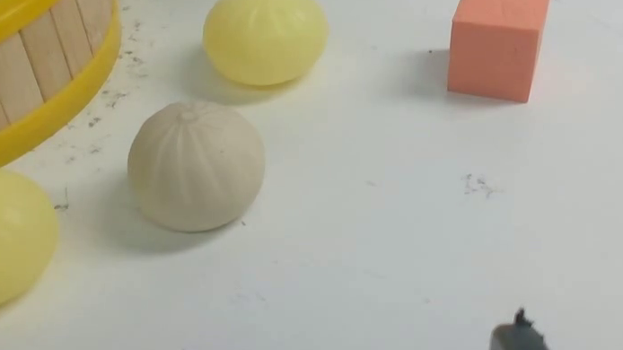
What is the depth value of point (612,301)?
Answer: 27.3 centimetres
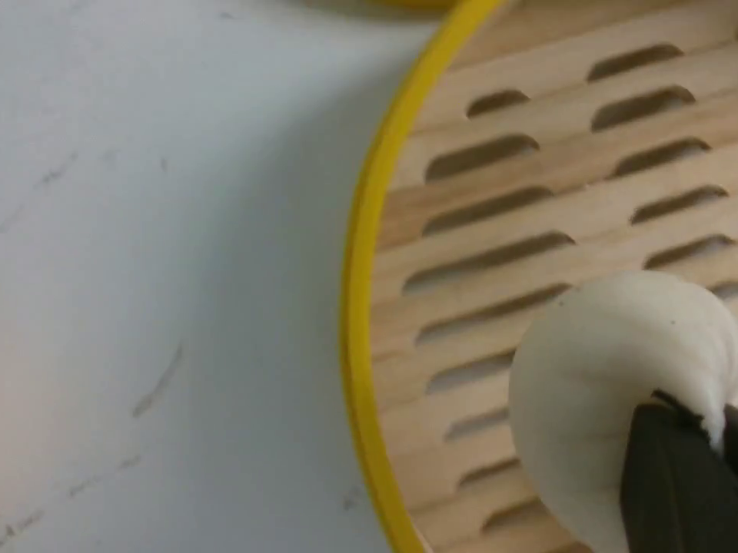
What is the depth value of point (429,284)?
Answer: 20.1 centimetres
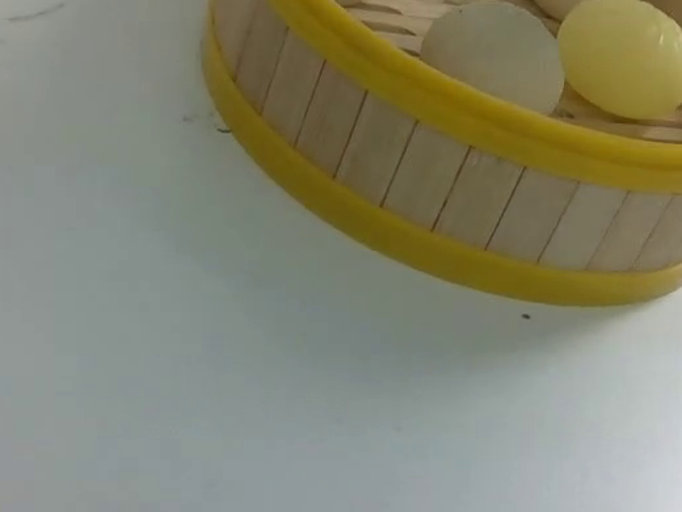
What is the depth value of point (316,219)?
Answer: 39.1 centimetres
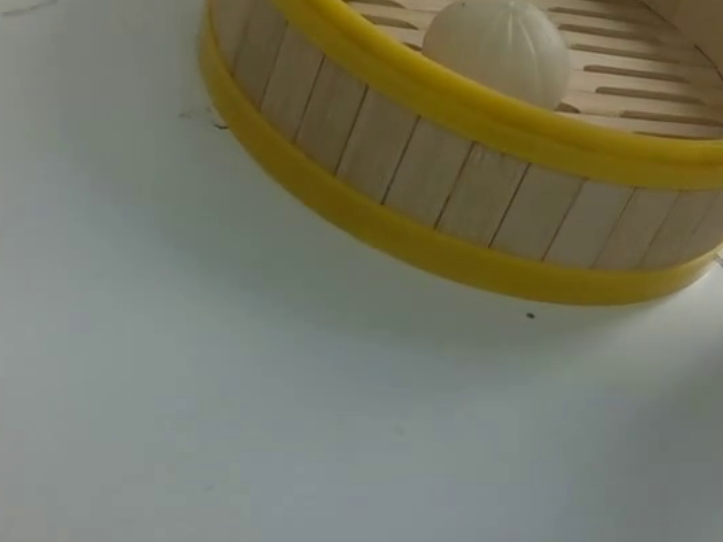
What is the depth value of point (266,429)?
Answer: 31.8 centimetres
